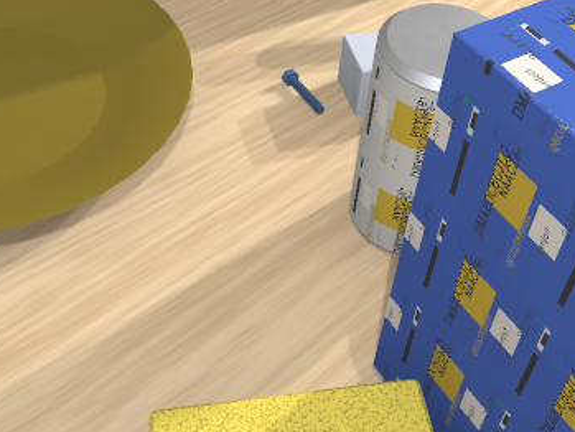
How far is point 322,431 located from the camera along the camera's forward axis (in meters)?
0.363

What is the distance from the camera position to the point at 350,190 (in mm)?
499

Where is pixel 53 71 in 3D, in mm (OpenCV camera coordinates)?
(-142, -88, 544)

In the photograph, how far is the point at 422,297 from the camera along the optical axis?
354 millimetres

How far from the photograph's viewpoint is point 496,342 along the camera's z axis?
0.319 metres

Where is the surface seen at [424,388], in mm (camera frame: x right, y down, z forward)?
(60, 75, 383)

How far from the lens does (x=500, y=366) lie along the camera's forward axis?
0.324m

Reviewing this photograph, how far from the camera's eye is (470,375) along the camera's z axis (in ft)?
1.131

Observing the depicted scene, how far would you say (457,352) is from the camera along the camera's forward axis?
0.347 metres

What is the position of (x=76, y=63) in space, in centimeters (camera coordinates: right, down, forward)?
(-13.0, -9.4, 55.1)

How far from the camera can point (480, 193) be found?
0.293 metres

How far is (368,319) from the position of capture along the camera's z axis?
0.442 meters
